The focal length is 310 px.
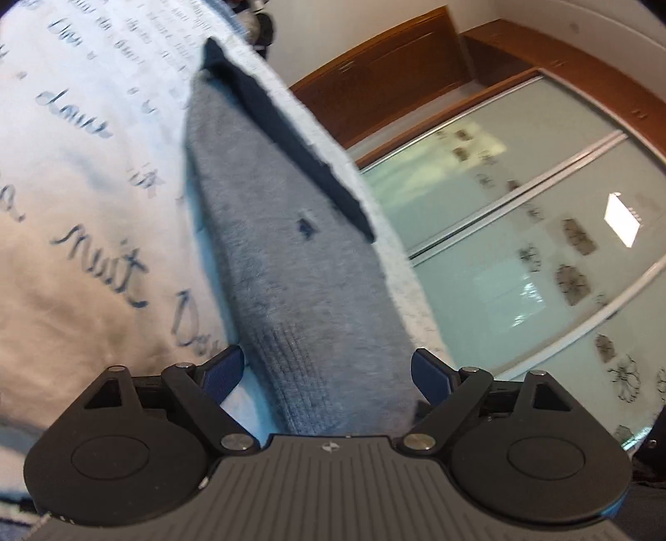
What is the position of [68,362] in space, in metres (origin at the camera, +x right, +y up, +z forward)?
(-0.082, -0.026, 0.070)

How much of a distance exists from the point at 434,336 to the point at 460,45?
3007 mm

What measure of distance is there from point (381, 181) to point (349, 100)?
51.56 inches

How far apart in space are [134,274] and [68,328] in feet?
0.125

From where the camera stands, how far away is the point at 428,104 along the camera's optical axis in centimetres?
270.4

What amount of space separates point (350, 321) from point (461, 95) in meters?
3.232

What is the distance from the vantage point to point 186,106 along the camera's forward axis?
0.684ft

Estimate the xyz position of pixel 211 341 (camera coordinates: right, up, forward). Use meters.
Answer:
(-0.053, -0.028, 0.132)

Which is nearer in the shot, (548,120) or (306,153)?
(306,153)

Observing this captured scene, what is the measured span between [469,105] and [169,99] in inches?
80.34

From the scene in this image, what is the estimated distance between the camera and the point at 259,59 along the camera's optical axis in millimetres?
670

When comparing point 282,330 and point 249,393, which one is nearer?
point 249,393

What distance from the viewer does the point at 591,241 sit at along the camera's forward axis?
100.8 cm

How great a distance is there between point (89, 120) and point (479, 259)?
1424 mm

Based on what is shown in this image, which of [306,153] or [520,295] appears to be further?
[520,295]

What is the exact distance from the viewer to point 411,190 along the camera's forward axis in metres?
1.639

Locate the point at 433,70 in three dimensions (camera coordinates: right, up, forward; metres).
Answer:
(1.025, 2.047, 2.406)

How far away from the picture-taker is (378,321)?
36.2cm

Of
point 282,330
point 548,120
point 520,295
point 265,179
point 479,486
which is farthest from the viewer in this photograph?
point 548,120

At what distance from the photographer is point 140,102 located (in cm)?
15.1

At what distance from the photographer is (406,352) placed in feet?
1.310

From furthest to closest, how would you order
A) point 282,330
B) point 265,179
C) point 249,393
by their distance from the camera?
point 265,179 > point 282,330 > point 249,393

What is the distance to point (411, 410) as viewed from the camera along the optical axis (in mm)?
296
